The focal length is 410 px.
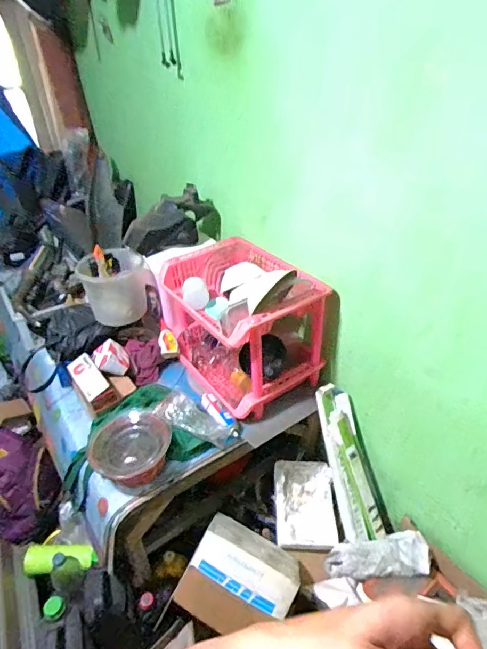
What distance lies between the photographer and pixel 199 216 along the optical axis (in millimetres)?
1364

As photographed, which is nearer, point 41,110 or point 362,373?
point 362,373

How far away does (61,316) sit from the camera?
1293 millimetres

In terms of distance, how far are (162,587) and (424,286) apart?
43.24 inches

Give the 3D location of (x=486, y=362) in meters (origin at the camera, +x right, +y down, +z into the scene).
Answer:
(0.516, 0.081, 0.877)

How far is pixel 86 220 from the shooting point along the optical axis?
187.8 cm

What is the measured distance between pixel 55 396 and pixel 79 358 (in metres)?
0.16

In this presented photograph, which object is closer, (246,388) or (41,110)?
(246,388)

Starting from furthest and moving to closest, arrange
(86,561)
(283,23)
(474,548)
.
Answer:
(86,561), (474,548), (283,23)

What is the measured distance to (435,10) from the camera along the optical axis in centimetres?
78.7

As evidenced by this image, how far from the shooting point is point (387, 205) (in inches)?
36.99

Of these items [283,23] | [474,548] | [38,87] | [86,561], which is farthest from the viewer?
[38,87]

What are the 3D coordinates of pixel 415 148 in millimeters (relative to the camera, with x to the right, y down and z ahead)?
(358, -366, 862)

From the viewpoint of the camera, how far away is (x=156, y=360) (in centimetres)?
136.9

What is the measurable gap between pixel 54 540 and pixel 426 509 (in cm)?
117.7

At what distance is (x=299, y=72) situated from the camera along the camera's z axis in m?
0.95

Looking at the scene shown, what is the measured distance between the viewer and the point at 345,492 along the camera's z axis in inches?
47.42

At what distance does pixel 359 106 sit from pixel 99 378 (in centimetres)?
98.5

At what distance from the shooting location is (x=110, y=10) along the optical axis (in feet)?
5.09

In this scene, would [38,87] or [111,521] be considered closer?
[111,521]

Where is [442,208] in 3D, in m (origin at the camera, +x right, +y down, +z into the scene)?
(0.421, -0.246, 0.875)

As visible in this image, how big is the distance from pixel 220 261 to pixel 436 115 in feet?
2.31

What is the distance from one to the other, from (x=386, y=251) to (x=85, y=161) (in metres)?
1.70
